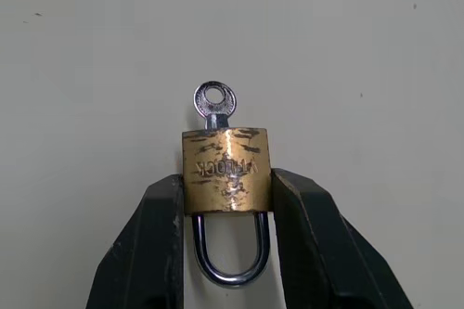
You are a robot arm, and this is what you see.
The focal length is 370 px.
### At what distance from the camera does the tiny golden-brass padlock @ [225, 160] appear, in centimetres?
The tiny golden-brass padlock @ [225, 160] sits about 9.4 centimetres away.

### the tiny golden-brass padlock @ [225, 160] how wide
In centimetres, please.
About 2.3 centimetres, judging by the image.

